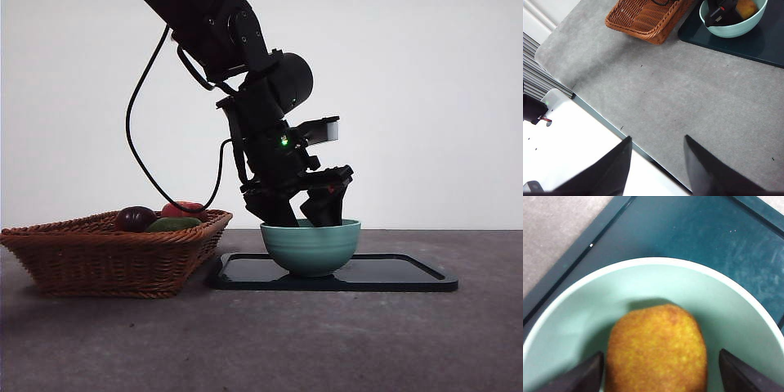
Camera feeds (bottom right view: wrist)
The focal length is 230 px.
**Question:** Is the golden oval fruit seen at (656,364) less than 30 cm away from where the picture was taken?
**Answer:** yes

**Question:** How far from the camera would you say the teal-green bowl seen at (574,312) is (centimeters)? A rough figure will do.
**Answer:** I'd say 11 cm.

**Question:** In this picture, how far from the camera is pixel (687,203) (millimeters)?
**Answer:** Roughly 179 mm.

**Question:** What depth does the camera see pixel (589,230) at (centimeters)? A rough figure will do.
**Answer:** Depth: 17 cm.

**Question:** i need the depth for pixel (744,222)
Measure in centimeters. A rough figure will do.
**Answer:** Pixel (744,222) sits about 18 cm away.

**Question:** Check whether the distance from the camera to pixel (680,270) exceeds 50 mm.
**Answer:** yes

